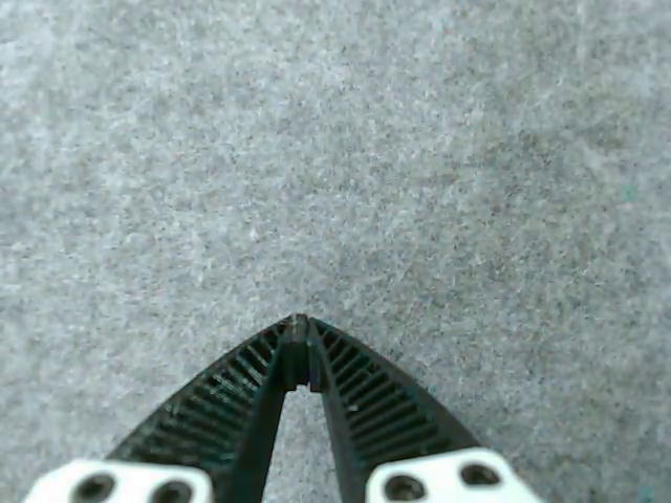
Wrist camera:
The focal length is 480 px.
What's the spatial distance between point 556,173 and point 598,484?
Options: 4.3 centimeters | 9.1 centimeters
9.1 centimeters
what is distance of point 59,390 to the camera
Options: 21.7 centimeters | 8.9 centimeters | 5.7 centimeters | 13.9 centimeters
13.9 centimeters
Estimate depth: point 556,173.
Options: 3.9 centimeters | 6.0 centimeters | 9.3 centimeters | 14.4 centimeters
14.4 centimeters
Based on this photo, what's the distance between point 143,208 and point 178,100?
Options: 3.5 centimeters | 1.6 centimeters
3.5 centimeters
